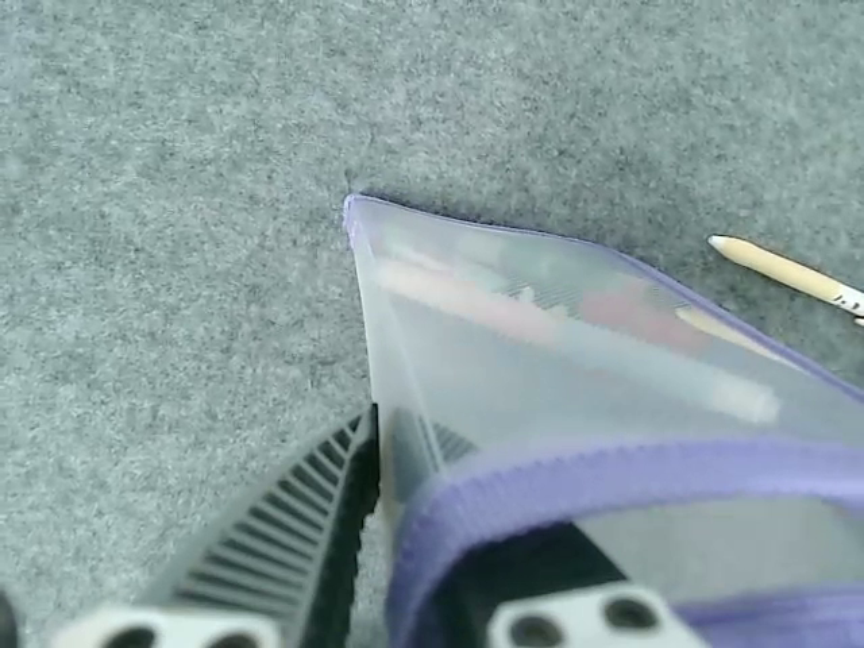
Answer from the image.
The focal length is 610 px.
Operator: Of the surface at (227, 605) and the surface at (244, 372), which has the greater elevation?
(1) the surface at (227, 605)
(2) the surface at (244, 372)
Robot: (1)
